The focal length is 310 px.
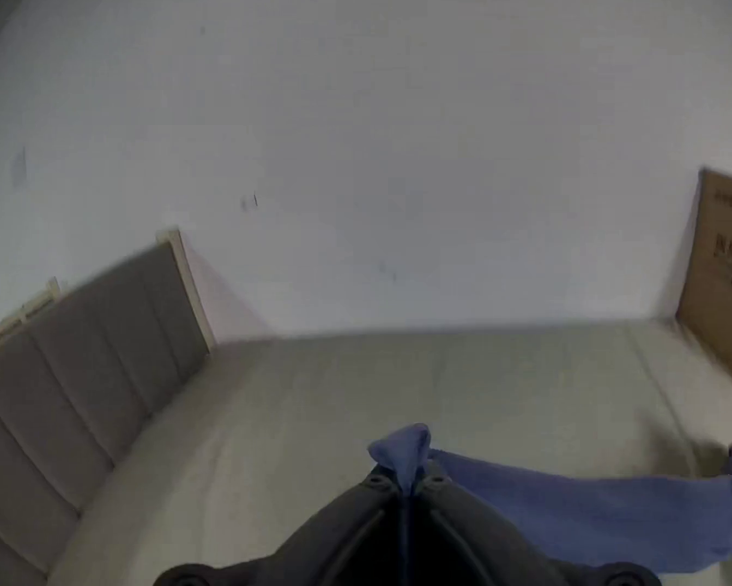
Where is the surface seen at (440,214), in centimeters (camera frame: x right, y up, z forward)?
(16.7, 18.4, 69.4)

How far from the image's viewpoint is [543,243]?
66.9 cm

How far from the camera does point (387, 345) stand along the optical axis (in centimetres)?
74.5

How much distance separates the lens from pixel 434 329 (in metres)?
0.784

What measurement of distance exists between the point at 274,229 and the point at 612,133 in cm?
87.5

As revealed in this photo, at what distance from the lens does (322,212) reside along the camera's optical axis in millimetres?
739

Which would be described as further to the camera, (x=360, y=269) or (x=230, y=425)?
(x=360, y=269)

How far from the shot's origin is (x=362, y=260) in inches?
30.15

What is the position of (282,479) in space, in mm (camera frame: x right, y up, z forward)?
(-138, -282, 414)

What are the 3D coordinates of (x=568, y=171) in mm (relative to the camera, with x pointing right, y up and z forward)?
(460, 305, 594)

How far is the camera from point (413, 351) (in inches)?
27.73

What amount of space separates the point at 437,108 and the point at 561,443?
701mm

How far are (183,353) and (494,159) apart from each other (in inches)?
36.21

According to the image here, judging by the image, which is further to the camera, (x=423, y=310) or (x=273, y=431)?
(x=423, y=310)

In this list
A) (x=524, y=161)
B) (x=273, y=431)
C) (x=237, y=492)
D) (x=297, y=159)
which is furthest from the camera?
(x=297, y=159)

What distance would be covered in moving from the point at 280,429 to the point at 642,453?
0.635m

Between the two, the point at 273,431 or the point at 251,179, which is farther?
the point at 251,179

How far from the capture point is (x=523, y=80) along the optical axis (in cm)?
53.9

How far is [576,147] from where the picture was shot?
0.568 meters

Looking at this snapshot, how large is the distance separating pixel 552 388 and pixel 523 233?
37.0 cm

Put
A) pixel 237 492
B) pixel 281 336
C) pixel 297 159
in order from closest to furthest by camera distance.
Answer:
pixel 237 492 → pixel 297 159 → pixel 281 336

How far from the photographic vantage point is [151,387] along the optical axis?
624 millimetres

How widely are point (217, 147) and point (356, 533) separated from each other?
882 millimetres
